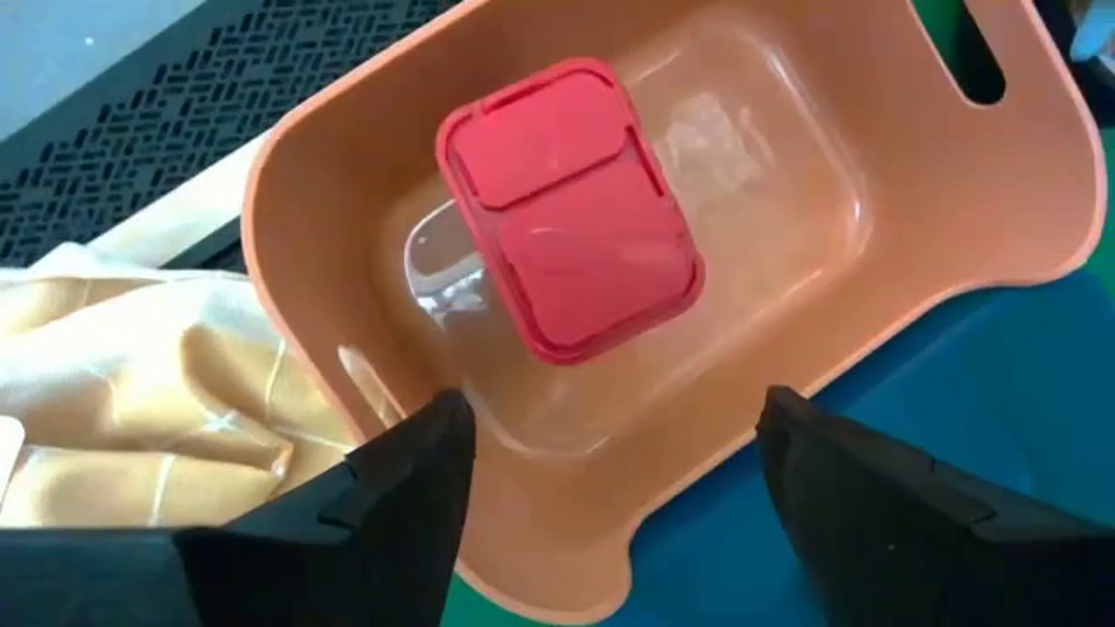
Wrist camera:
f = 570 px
Q: Does the pinkish-red tin @ (x=572, y=206) fit in 9 centimeters of space side to side? Reply YES or NO.
A: YES.
Q: camera to the pinkish-red tin @ (x=572, y=206) distance pls
[centimetres]
A: About 12.4 centimeters.
Q: depth of the orange tray @ (x=314, y=262)
[centimetres]
A: About 13.5 centimeters.
